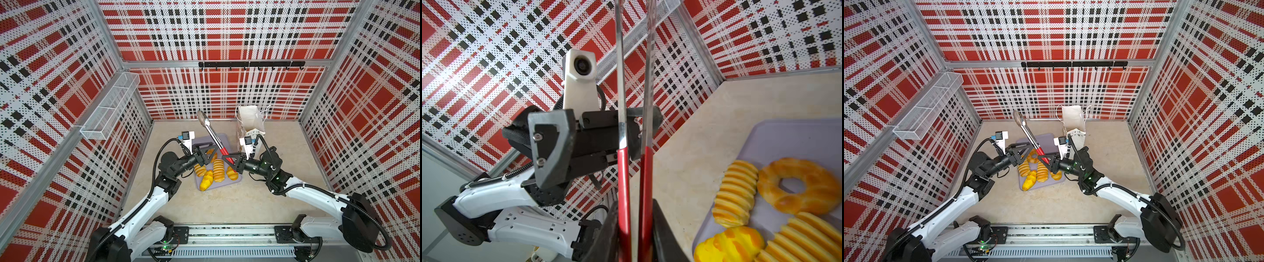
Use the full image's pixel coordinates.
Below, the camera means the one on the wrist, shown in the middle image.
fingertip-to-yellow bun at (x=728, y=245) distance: 27 centimetres.
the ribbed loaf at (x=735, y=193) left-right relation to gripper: Right.
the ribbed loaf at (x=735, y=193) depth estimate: 30 centimetres.
